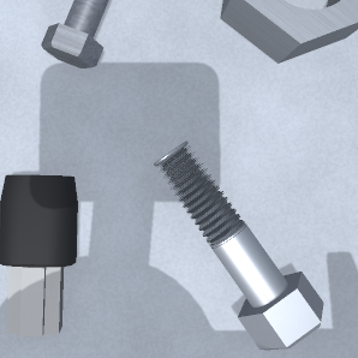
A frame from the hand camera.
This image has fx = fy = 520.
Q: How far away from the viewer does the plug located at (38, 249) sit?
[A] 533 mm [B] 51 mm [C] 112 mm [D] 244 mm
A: [C] 112 mm
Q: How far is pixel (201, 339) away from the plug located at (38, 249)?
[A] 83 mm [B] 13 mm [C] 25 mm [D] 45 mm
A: [D] 45 mm
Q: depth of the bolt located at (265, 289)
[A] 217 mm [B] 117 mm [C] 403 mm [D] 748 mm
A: [B] 117 mm
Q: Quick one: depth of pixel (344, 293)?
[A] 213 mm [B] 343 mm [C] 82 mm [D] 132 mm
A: [D] 132 mm
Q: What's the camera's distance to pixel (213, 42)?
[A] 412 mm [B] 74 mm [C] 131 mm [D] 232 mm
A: [C] 131 mm
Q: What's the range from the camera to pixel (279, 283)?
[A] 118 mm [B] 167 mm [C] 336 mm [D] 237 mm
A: [A] 118 mm
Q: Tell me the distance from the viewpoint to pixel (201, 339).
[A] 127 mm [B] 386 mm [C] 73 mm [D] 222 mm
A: [A] 127 mm
